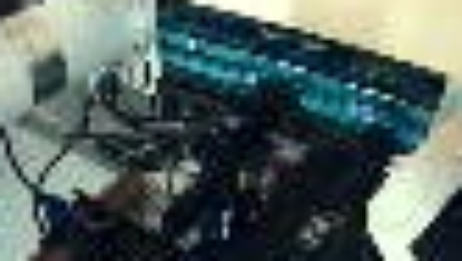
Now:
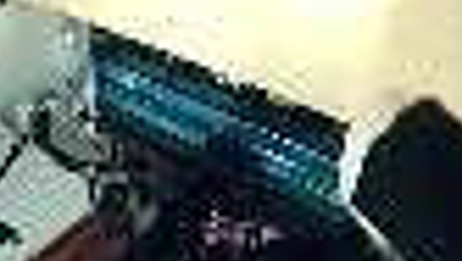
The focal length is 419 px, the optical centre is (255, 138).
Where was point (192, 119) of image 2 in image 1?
[241, 65]
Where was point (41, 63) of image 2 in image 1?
[121, 28]
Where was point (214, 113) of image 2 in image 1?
[259, 59]
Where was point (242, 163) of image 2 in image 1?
[285, 97]
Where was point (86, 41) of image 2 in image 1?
[151, 8]
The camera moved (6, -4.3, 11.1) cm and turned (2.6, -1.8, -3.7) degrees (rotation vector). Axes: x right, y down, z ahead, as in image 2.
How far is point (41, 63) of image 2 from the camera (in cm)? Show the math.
Match in image 1: (121, 28)
Lens distortion: too large to triangulate
Depth ~ 35.2 cm
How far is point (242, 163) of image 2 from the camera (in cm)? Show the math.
Match in image 1: (285, 97)
Lens distortion: small
Without the rotation = (285, 97) rotated by (-2.6, 1.8, 3.7) degrees = (300, 118)
Disparity in x = 300 - 242 = 58 px
Pixels from centre = 300 - 255 = 45 px
Depth = (focal length * move right - pixels from centre * move ahead) / disparity = (419 * 6 - 45 * 11.1) / 58 = (2514 - 499.5) / 58 = 2014.5 / 58 = 34.7 cm
